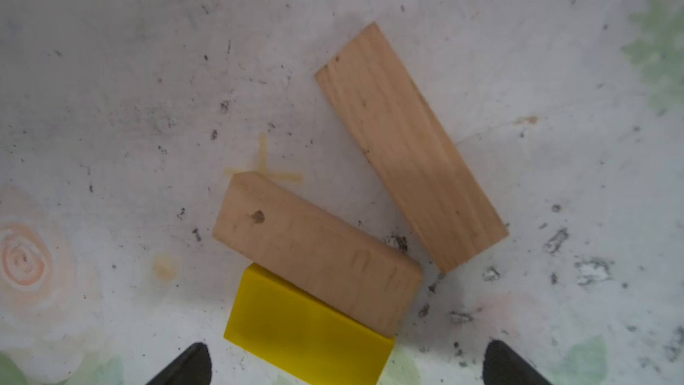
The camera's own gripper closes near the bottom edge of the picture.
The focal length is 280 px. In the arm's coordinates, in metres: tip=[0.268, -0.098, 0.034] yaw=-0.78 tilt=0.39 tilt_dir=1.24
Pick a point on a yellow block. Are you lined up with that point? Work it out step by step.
Yellow block: pixel (284, 326)
Where the gripper would land: (351, 345)
Offset right in the picture ≈ -0.025 m
Offset up in the picture ≈ 0.004 m
Picture right, in the arm's axes = (cos(yaw), sin(yaw)) = (cos(-0.78), sin(-0.78)) = (0.711, -0.703)
Picture up, in the arm's axes = (-sin(yaw), cos(yaw)) = (0.703, 0.711)
Move = offset right × picture right + offset up × picture up = -0.025 × (0.711, -0.703) + 0.004 × (0.703, 0.711) = (-0.015, 0.020) m
Goal = tip + move = (0.268, -0.098) + (-0.015, 0.020) = (0.253, -0.078) m
Distance to move = √((-0.015)² + 0.020²) = 0.025 m
Lined up (within 0.02 m)? 0.025 ≥ 0.02, so no
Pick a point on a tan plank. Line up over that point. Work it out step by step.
Tan plank: pixel (360, 275)
Where the gripper would land: (351, 345)
Offset right in the picture ≈ 0.003 m
Offset up in the picture ≈ 0.025 m
Picture right, in the arm's axes = (cos(yaw), sin(yaw)) = (cos(-0.78), sin(-0.78)) = (0.711, -0.703)
Picture up, in the arm's axes = (-sin(yaw), cos(yaw)) = (0.703, 0.711)
Move = offset right × picture right + offset up × picture up = 0.003 × (0.711, -0.703) + 0.025 × (0.703, 0.711) = (0.020, 0.016) m
Goal = tip + move = (0.268, -0.098) + (0.020, 0.016) = (0.288, -0.082) m
Distance to move = √(0.020² + 0.016²) = 0.026 m
Lined up before the move (within 0.02 m)? 0.026 ≥ 0.02, so no
